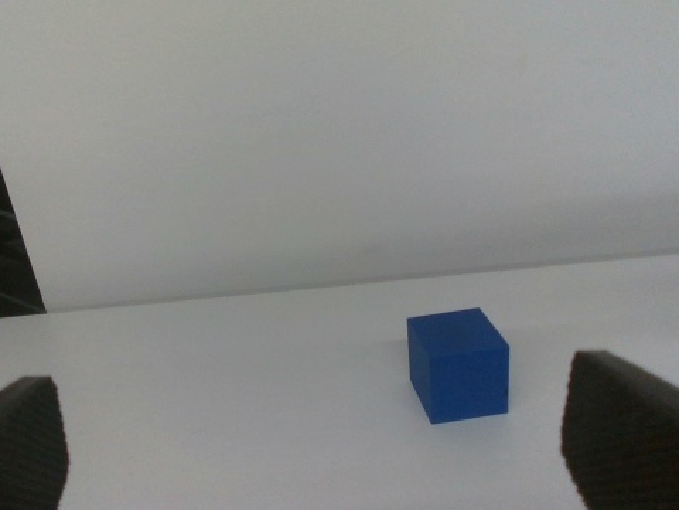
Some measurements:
<question>Right or left: which way to slide the gripper toward the blue cube?</question>
<answer>My answer: right.</answer>
<question>From the fingertips, how far forward (along the gripper axis) is the blue cube? Give it in millimetres. A rough figure will do.</question>
<answer>236 millimeters in the pointing direction.</answer>
